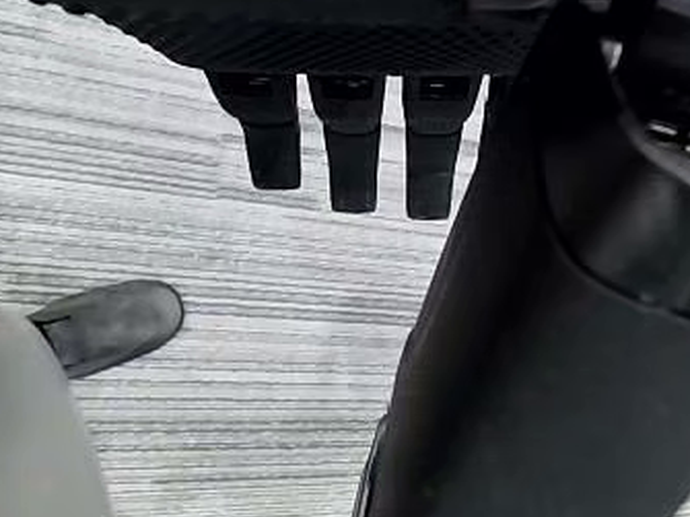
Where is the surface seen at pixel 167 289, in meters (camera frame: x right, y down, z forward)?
(-0.153, 0.025, 0.570)

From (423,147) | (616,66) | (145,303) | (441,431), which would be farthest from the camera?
(145,303)

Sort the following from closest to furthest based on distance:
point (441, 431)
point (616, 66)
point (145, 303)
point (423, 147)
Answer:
point (616, 66) → point (441, 431) → point (423, 147) → point (145, 303)

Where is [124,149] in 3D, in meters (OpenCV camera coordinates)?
(-0.196, -0.099, 0.574)

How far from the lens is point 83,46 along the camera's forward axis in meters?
0.56

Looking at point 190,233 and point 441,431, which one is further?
point 190,233

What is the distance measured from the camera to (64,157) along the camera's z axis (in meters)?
0.56

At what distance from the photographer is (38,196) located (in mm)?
560

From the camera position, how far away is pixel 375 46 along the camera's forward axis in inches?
3.17

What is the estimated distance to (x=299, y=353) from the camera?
2.006ft

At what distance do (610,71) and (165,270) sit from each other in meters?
0.57

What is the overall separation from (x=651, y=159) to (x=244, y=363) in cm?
57.5

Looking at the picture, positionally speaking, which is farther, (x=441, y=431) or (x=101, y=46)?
(x=101, y=46)

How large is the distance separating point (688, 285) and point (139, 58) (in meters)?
0.60

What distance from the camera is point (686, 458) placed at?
64mm

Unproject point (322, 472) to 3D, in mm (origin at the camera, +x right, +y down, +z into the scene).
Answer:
(-19, 199, 620)

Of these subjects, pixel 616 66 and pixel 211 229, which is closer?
pixel 616 66

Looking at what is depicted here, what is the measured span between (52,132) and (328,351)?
314 mm

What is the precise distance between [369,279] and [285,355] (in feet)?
0.35

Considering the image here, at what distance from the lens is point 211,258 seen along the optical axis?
0.59 metres

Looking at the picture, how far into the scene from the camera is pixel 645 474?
0.07m

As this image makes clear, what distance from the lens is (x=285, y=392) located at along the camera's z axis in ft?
2.00

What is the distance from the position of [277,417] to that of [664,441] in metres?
0.57
